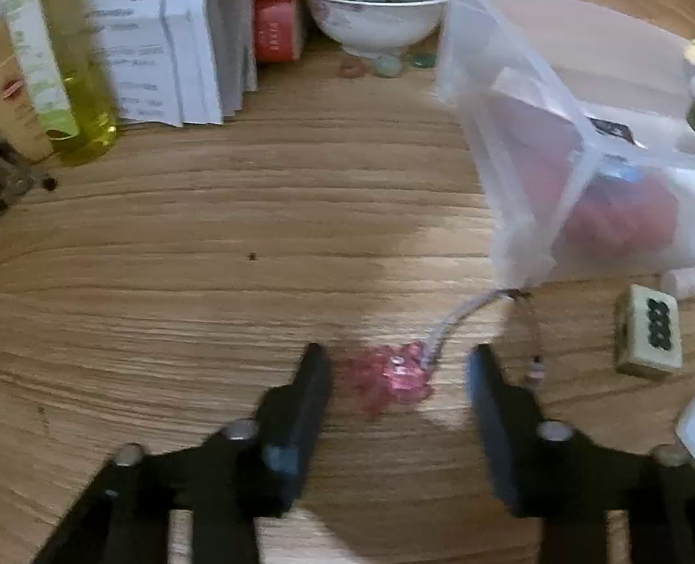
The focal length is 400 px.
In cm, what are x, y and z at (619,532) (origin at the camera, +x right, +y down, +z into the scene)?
(8.9, 9.1, 9.3)

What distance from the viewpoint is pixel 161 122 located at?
0.669 ft

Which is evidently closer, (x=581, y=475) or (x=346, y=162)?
(x=581, y=475)

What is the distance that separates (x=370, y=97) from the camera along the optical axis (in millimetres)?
220

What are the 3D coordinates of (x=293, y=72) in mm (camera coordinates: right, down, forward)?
(-39, -139, 238)

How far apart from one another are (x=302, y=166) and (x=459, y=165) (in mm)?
78

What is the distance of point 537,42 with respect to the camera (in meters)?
0.194

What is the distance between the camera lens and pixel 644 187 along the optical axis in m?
0.091

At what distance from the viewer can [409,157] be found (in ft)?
0.622

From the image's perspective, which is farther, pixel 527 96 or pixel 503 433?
pixel 527 96

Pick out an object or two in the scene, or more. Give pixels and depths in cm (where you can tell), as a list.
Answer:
- pink bead charm (393,384): 12.5 cm
- white paper box (154,13): 14.4 cm
- yellow-green bottle (58,31)

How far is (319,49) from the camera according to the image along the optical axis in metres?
0.256

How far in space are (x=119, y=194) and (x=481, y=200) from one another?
7.23 inches

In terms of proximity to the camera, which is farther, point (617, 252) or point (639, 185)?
point (617, 252)

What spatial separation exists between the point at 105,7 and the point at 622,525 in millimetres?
321

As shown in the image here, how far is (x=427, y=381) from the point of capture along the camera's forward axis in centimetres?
12.7

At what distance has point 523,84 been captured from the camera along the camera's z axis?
0.111 meters

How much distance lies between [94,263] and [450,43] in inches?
8.51
